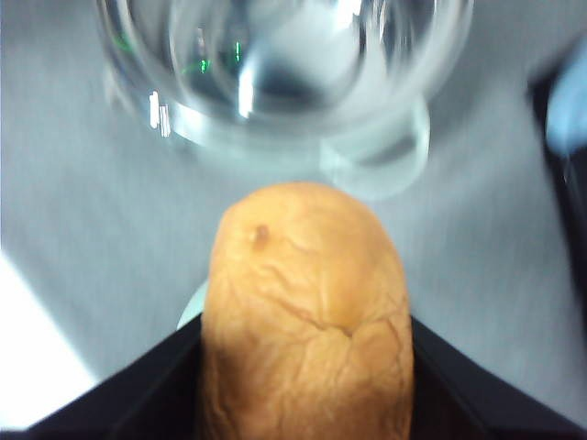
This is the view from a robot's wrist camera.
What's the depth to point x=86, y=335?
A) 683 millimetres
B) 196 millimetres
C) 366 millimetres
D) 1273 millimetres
C)
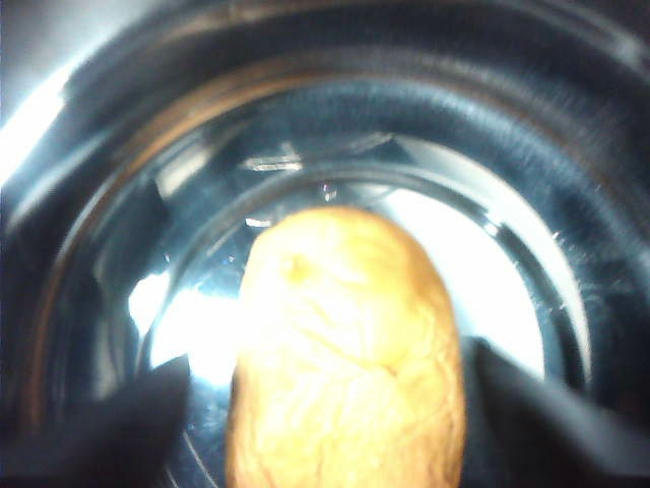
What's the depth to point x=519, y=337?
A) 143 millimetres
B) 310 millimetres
A)
